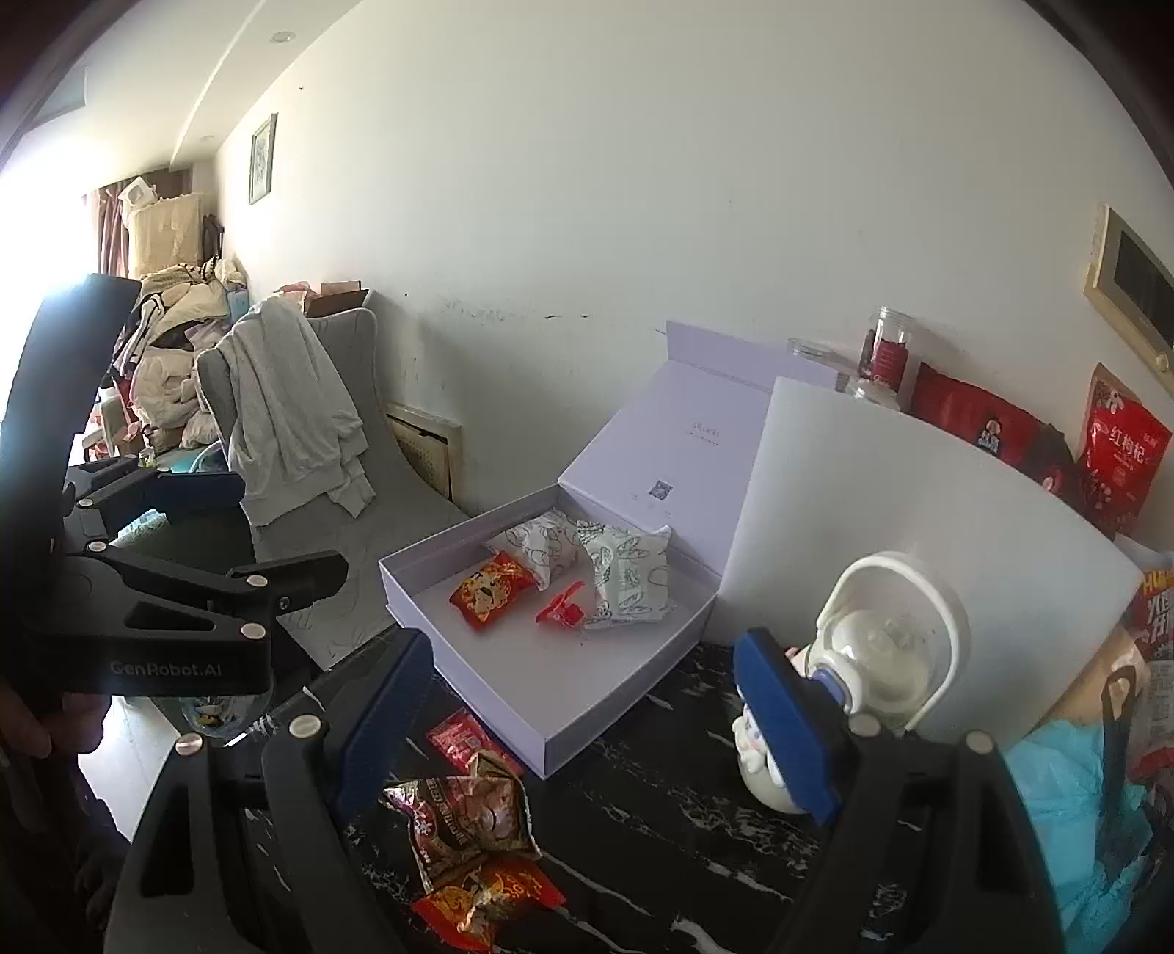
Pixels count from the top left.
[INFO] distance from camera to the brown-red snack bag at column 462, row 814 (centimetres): 21.9
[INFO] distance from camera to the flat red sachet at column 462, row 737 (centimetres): 29.1
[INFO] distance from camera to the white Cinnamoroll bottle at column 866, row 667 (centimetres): 18.3
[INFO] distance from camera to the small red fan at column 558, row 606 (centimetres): 38.7
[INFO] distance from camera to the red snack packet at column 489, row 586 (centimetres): 39.2
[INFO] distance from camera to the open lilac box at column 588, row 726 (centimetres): 28.1
